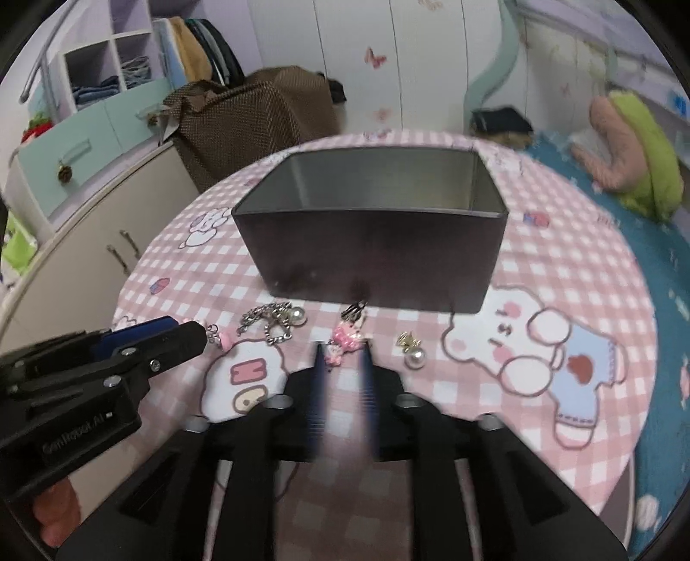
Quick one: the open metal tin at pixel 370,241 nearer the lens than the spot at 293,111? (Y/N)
Y.
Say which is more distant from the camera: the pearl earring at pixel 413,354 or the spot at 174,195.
The spot at 174,195.
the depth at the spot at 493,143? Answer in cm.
105.5 centimeters.
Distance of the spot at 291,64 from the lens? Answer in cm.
109.4 centimeters.
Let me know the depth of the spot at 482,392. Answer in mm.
113 millimeters.
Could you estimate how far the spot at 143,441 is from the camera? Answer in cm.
11.5 centimeters.
